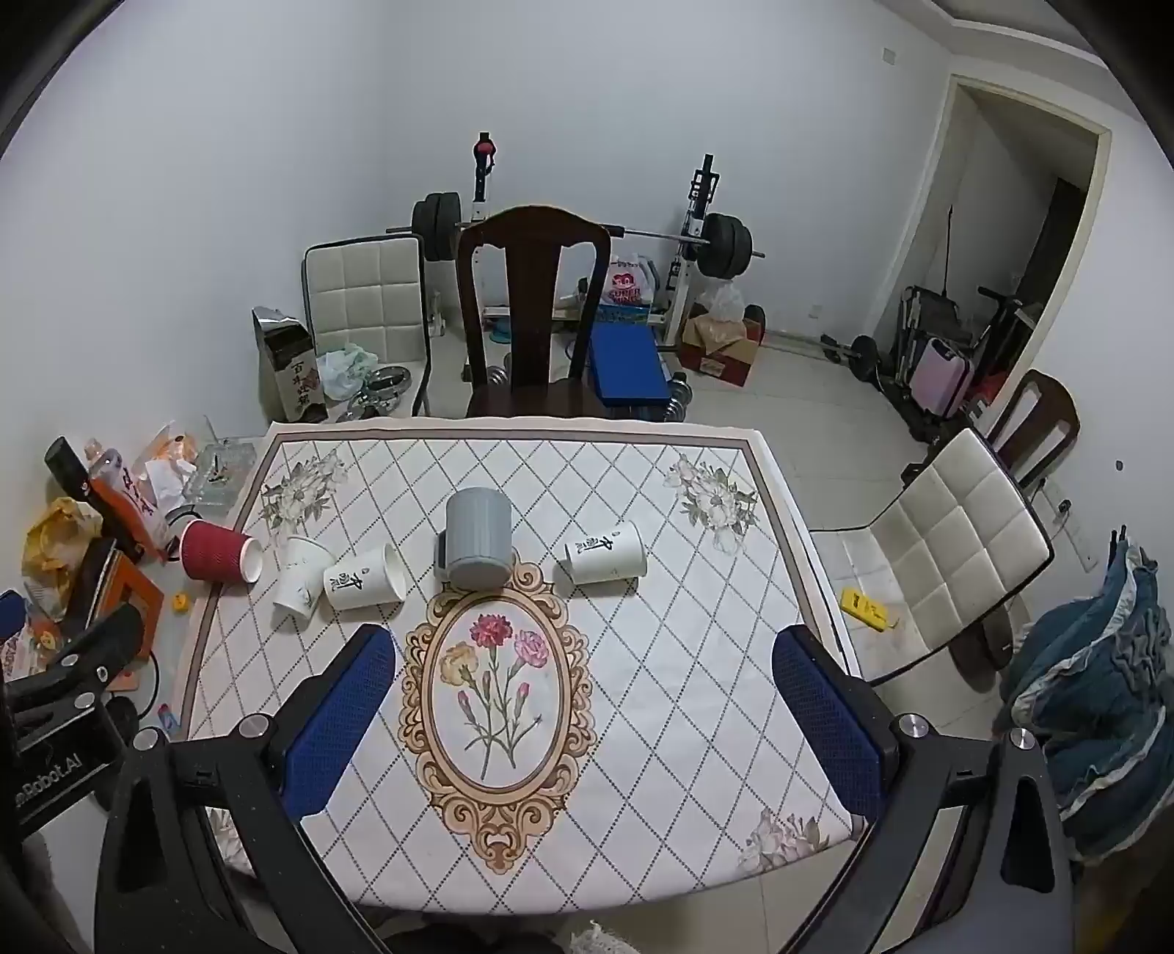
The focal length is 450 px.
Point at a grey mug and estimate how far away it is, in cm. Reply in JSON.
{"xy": [475, 544], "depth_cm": 48.9}
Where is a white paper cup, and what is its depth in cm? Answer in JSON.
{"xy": [613, 555], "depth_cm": 52.4}
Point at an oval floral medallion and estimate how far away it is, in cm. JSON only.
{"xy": [495, 717], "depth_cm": 43.9}
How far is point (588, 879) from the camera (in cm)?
33.1
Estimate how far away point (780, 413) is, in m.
2.081
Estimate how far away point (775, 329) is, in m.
2.504
